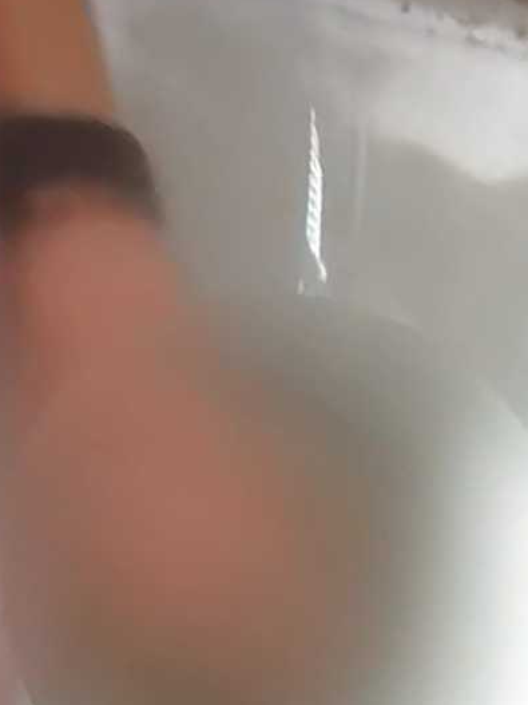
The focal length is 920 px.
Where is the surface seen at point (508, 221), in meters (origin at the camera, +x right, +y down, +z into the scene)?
(0.131, -0.070, 0.482)

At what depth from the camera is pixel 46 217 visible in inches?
11.90

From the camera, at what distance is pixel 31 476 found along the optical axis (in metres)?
0.416

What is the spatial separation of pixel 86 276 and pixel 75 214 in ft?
0.068

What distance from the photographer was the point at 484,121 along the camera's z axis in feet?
1.560

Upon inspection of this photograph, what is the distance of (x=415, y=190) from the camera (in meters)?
0.495

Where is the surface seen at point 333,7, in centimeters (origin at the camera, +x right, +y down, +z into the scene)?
(3.7, -18.6, 48.4)

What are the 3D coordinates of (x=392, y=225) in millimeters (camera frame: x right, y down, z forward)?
(71, -71, 504)

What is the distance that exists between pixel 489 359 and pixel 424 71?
0.158m

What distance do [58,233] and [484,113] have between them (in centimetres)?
26.8

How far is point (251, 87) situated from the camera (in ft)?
1.646

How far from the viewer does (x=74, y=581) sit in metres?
0.412

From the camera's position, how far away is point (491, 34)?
466mm

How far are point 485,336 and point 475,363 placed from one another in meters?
0.016

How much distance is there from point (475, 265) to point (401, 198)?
5.4cm

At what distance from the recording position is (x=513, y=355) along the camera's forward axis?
487 millimetres

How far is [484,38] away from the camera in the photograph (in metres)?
0.466
